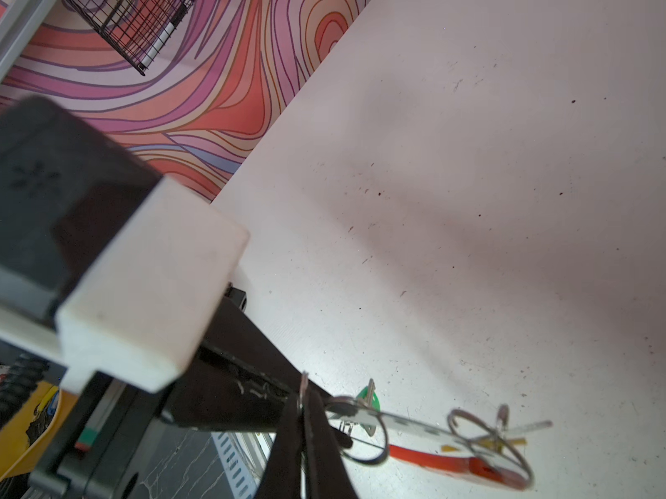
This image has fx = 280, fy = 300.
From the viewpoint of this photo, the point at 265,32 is 57 centimetres away.
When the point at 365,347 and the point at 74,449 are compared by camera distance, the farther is the point at 365,347.
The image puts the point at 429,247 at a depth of 39 centimetres.
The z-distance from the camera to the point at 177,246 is 5 centimetres.
